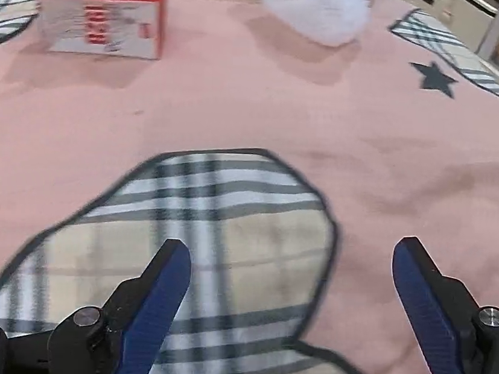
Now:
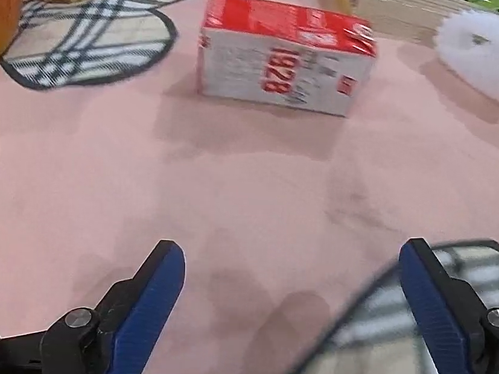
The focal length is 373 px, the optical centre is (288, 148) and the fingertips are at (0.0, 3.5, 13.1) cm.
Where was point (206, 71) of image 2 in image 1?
[46, 31]
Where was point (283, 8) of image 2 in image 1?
out of view
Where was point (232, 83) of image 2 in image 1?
[65, 39]
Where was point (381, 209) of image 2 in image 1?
[158, 124]
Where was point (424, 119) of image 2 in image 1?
[230, 59]
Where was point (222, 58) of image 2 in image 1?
[53, 19]
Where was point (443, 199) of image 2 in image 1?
[225, 118]
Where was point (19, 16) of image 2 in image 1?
out of view
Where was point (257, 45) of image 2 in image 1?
[73, 5]
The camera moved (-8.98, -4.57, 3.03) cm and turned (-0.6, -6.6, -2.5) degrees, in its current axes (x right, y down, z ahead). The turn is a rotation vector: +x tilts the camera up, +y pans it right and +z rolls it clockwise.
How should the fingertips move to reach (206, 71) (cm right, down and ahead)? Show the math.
In image 1: (46, 31)
Lens distortion: too large to triangulate
Depth ≈ 18.1 cm
Right of the camera ≈ -4.1 cm
Down from the camera ≈ -3.9 cm
Offset = (right, down, depth) − fingertips = (-4.1, -3.9, 18.1) − (0.0, 3.5, 13.1) = (-4.1, -7.4, 5.0) cm
Between the fingers? no
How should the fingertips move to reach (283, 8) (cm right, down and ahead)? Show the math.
In image 1: out of view, so can't triangulate
Depth ≈ 18.0 cm
Right of the camera ≈ -0.2 cm
Down from the camera ≈ -7.1 cm
Offset = (right, down, depth) − fingertips = (-0.2, -7.1, 18.0) − (0.0, 3.5, 13.1) = (-0.2, -10.6, 4.9) cm
Between the fingers? no
